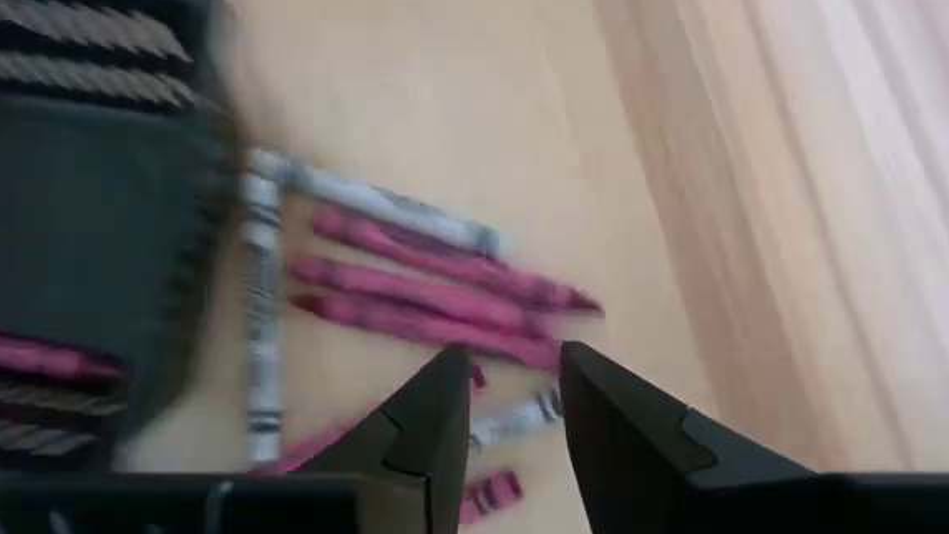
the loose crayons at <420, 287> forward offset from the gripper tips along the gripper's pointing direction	5.2 centimetres
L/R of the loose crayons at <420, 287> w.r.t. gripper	left
